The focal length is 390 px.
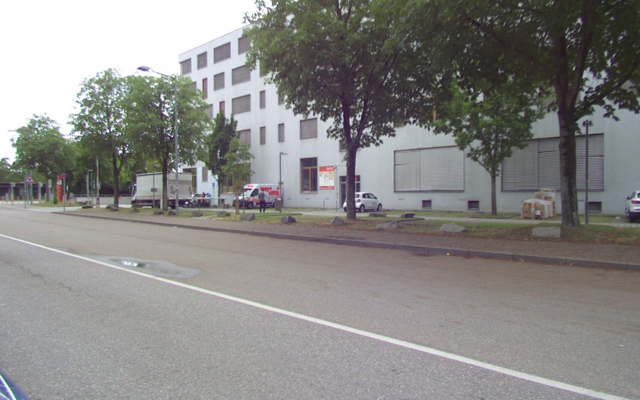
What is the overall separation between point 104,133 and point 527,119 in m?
32.8

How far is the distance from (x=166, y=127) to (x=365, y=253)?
66.8ft

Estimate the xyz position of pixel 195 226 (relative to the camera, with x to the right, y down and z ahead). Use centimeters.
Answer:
(-563, 116, 1726)

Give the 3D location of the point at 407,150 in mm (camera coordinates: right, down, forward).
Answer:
(7195, -3983, 31850)

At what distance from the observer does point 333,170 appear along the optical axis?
36.4 m

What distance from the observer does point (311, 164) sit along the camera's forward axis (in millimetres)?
40806

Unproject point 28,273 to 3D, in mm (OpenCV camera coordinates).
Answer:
(-5818, 1436, 7579)

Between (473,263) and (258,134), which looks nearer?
(473,263)

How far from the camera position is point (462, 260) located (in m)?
8.60

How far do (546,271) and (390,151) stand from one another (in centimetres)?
2597

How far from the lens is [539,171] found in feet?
85.1

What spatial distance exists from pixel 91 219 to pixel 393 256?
22201 millimetres

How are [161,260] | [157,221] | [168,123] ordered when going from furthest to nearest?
[168,123] > [157,221] > [161,260]

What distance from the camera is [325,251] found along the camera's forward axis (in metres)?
10.4

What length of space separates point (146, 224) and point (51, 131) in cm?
3796

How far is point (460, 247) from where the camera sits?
9.90 meters

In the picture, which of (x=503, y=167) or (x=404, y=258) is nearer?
(x=404, y=258)

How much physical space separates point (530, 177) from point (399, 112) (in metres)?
15.9

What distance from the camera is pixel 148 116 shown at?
85.5 ft

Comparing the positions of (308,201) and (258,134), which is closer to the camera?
(308,201)

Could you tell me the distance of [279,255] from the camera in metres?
9.66

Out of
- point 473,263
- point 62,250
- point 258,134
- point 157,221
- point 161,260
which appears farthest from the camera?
point 258,134

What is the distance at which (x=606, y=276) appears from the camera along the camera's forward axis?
6.89m
